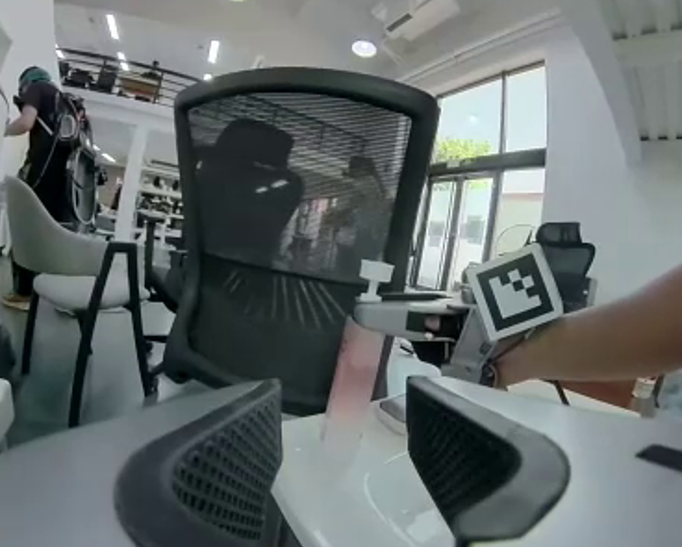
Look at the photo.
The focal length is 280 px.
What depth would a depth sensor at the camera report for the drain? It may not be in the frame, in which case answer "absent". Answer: absent
